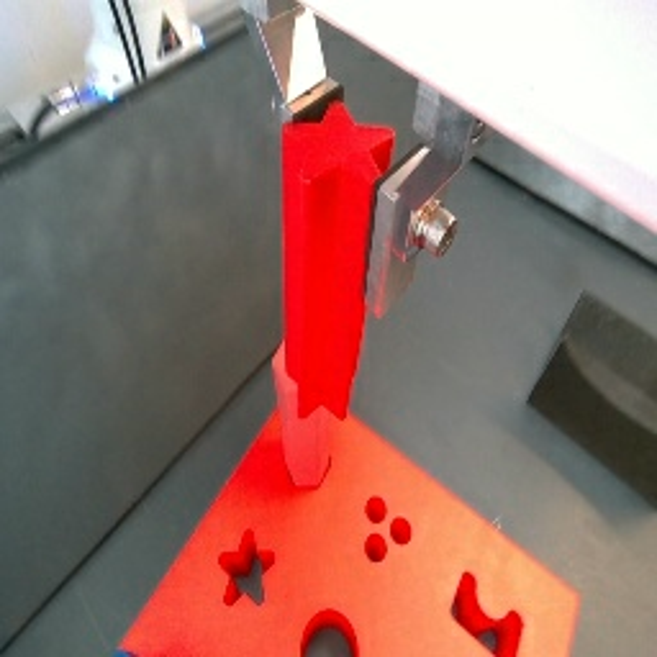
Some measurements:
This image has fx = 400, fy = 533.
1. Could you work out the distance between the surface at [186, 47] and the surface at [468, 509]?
approx. 20.0 in
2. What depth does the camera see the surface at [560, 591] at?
approx. 10.3 in
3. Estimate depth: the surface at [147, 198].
approx. 13.2 in
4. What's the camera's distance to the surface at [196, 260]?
approx. 14.2 in
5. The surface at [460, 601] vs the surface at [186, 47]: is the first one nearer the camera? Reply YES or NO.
YES
